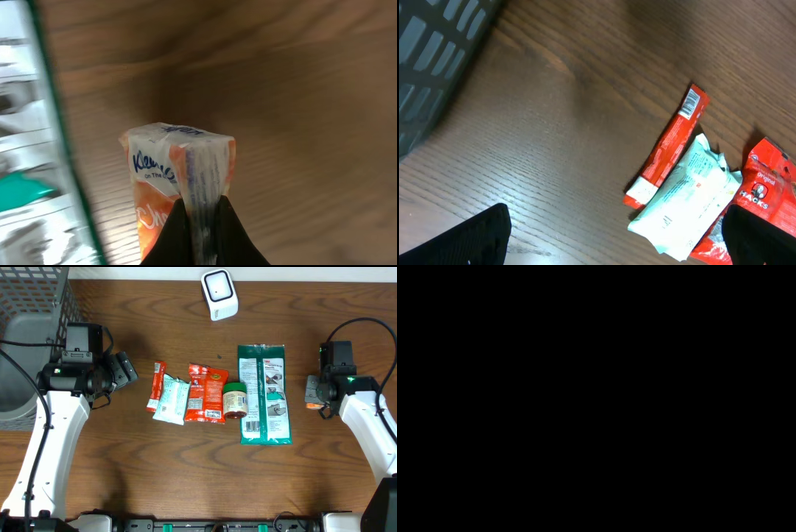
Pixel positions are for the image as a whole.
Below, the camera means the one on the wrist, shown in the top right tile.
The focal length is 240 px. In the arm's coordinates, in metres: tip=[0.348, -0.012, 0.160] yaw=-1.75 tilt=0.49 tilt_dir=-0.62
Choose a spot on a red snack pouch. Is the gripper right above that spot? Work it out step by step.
Red snack pouch: pixel (779, 187)
Going straight down, the gripper lands at: (580, 161)
Offset right in the picture ≈ 0.225 m
Offset up in the picture ≈ -0.030 m
Picture right, in the arm's axes = (cos(yaw), sin(yaw)) = (cos(-1.75), sin(-1.75)) = (-0.178, -0.984)
Picture up, in the arm's axes = (-sin(yaw), cos(yaw)) = (0.984, -0.178)
Move = offset right × picture right + offset up × picture up = 0.225 × (-0.178, -0.984) + (-0.030) × (0.984, -0.178) = (-0.070, -0.216) m
New position = tip + move = (0.348, -0.012) + (-0.070, -0.216) = (0.278, -0.228) m
Distance to move = √((-0.070)² + (-0.216)²) = 0.227 m
Lined up (within 0.02 m)? 0.227 ≥ 0.02, so no
